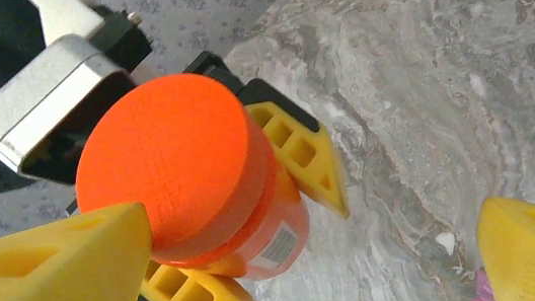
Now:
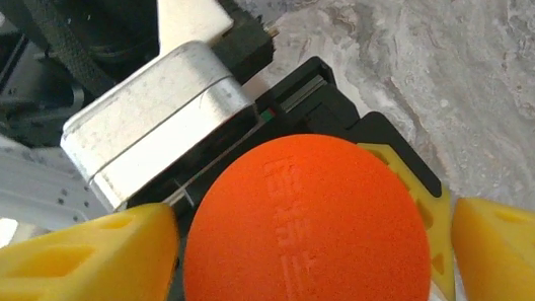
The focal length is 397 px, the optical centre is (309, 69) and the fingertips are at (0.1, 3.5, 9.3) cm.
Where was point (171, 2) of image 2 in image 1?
[51, 14]
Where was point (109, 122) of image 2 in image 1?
[5, 102]
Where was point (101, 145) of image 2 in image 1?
[1, 120]
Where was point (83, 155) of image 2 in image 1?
out of view
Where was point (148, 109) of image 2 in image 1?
[36, 87]
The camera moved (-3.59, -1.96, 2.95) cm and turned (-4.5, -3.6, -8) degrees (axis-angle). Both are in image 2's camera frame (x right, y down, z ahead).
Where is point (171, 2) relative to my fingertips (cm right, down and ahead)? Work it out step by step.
Match in image 1: (51, 14)
Lens distortion: small
Without the rotation = (51, 14) rotated by (4.5, 3.6, 8) degrees = (93, -49)
Parallax in x = 93 − 171 = -78 px
Pixels from centre = 93 − 309 = -216 px
Depth = (focal length × move right − pixels from centre × move ahead) ÷ parallax = (397 × (-3.59) − (-216) × 2.95) ÷ (-78) = (-1425.23 − (-637.2)) ÷ (-78) = -788.03 ÷ (-78) = 10.1 cm
Right of the camera = (x − centre x) × depth ÷ focal length = (171 − 309) × 10.1 ÷ 397 = -3.5 cm
Down from the camera = (y − centre y) × depth ÷ focal length = (2 − 69) × 10.1 ÷ 397 = -1.7 cm
Offset = (right, down, depth) − fingertips = (-3.5, -1.7, 10.1) − (0.1, 3.5, 9.3) = (-3.6, -5.2, 0.8) cm
Between the fingers? no
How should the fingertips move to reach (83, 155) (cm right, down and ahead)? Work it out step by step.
Match in image 1: out of view, so can't triangulate
Estimated depth ≈ 8.8 cm
Right of the camera = (x − centre x) × depth ÷ focal length = (83 − 309) × 8.8 ÷ 397 = -5.0 cm
Down from the camera = (y − centre y) × depth ÷ focal length = (155 − 69) × 8.8 ÷ 397 = 1.9 cm
Offset = (right, down, depth) − fingertips = (-5.0, 1.9, 8.8) − (0.1, 3.5, 9.3) = (-5.1, -1.6, -0.5) cm
Between the fingers? no
